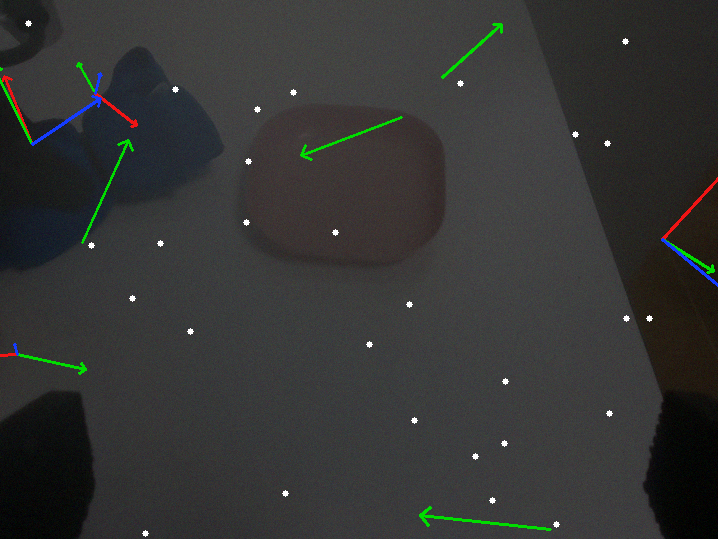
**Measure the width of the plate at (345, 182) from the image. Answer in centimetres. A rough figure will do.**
15 cm or so.

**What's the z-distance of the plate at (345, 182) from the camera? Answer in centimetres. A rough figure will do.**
About 52 cm from the camera.

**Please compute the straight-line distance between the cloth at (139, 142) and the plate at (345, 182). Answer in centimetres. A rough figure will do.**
My estimate is 15 cm.

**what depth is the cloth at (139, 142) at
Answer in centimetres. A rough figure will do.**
Roughly 45 cm from the viewpoint.

